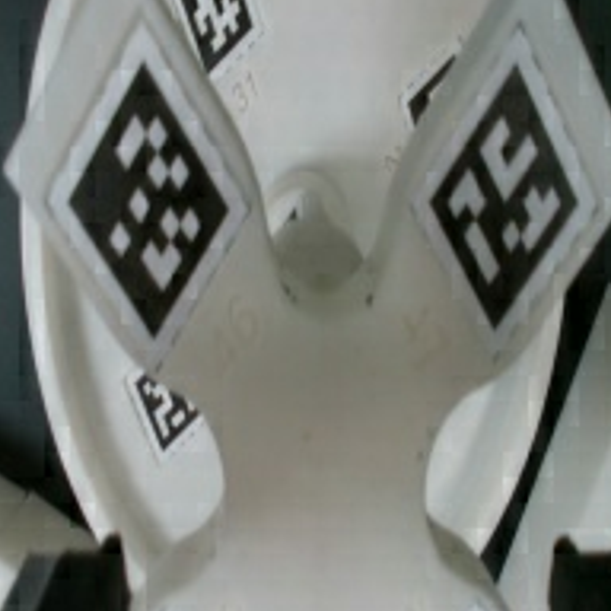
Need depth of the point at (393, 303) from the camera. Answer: About 9.2 centimetres
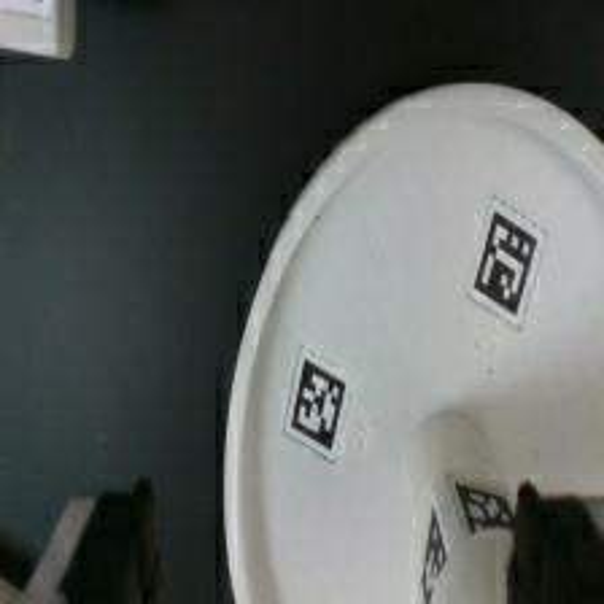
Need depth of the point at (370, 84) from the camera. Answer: About 17.9 centimetres
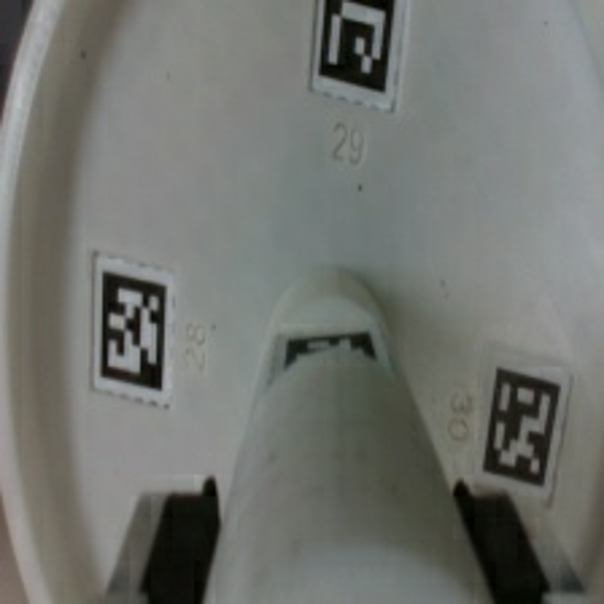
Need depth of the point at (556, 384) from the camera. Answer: About 13.4 centimetres
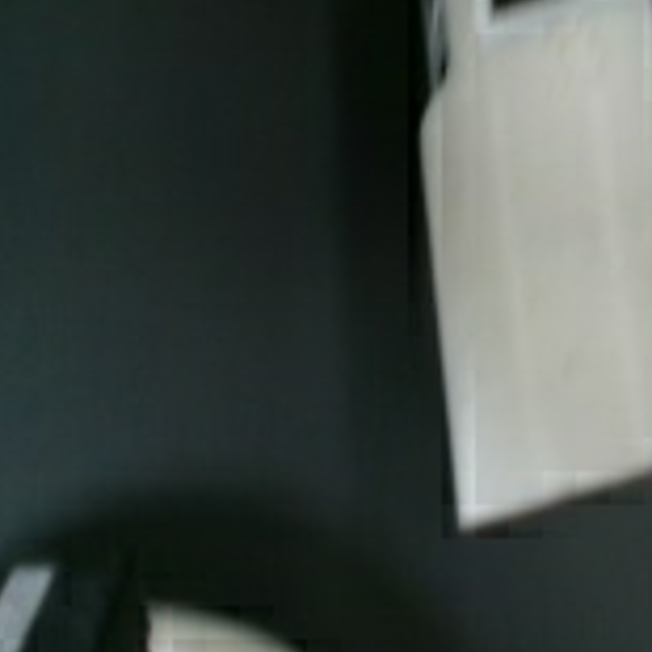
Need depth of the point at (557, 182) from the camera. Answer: About 9.8 centimetres
